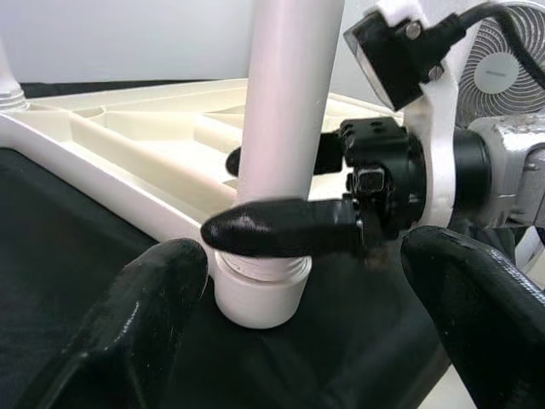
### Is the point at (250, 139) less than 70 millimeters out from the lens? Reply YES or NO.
NO

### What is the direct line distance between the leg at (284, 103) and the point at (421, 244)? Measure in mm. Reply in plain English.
Just about 85 millimeters.

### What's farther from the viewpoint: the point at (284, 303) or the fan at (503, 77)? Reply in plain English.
The fan at (503, 77) is the more distant one.

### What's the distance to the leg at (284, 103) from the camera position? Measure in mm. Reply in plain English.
I'd estimate 146 millimeters.

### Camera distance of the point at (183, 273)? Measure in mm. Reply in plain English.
Looks like 83 millimeters.

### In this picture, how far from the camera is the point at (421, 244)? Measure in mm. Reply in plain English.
Approximately 90 millimeters.

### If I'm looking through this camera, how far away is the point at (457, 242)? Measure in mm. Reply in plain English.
The camera is 80 millimeters from the point at (457, 242).

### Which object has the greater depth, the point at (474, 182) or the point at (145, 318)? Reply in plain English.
The farther one is the point at (474, 182).

